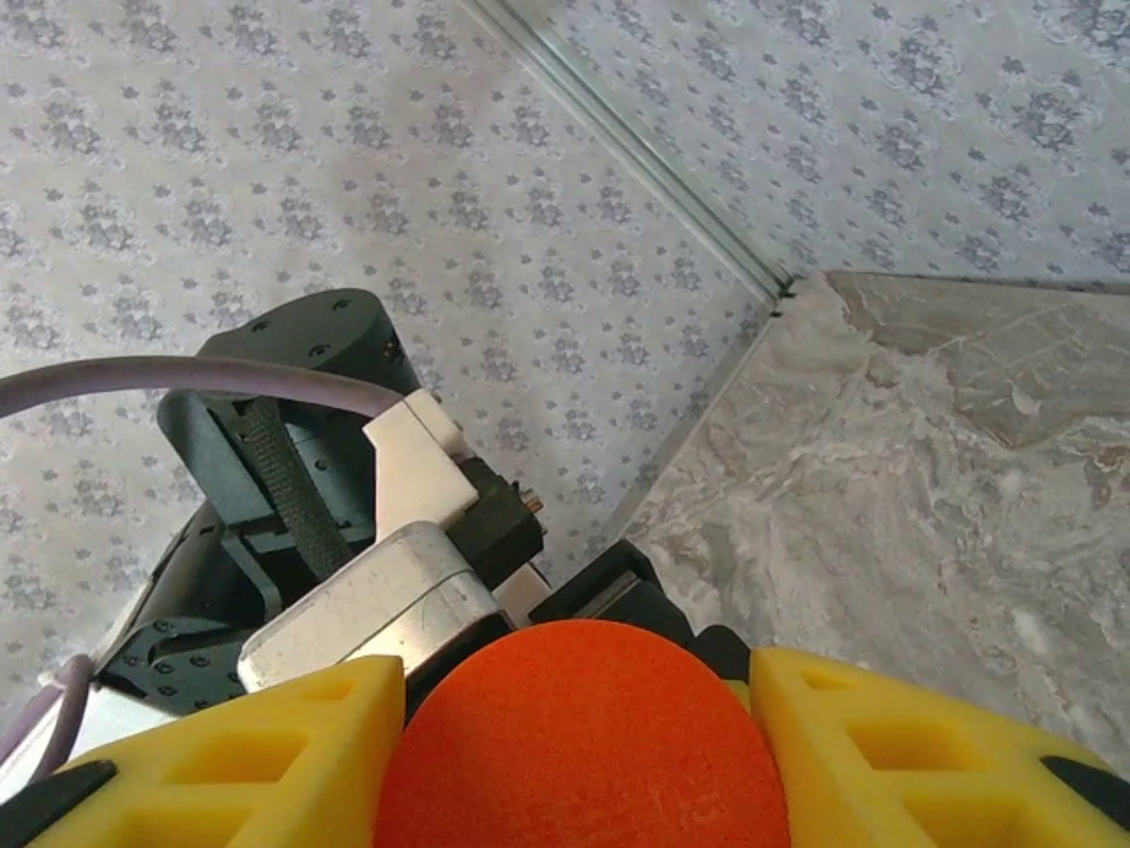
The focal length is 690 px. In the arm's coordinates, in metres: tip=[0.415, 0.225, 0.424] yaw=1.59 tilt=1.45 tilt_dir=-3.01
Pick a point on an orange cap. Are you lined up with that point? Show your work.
Orange cap: pixel (578, 734)
Spot straight below the gripper: (575, 685)
Offset right in the image ~ 0.007 m
Offset up in the image ~ -0.013 m
Image right, in the arm's axes = (cos(yaw), sin(yaw)) = (cos(1.59), sin(1.59)) = (-0.019, 1.000)
Image up, in the arm's axes = (-sin(yaw), cos(yaw)) = (-1.000, -0.019)
Move = offset right * image right + offset up * image up = 0.007 * (-0.019, 1.000) + (-0.013) * (-1.000, -0.019) = (0.013, 0.007) m
Goal = tip + move = (0.415, 0.225) + (0.013, 0.007) = (0.428, 0.232) m
Distance to move = sqrt(0.013**2 + 0.007**2) = 0.015 m
Lined up (within 0.02 m)? 0.015 < 0.02, so yes
